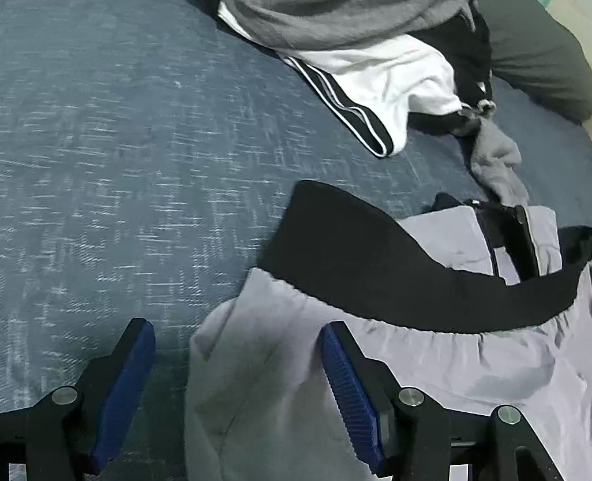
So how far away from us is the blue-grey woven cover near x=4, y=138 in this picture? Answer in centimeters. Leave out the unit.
16.2
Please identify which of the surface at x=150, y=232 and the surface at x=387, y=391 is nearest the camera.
surface at x=387, y=391
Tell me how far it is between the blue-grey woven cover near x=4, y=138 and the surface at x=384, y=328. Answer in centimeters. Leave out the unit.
24.8
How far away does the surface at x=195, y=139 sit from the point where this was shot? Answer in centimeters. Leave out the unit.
22.2
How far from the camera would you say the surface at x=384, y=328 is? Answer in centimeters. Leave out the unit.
17.2
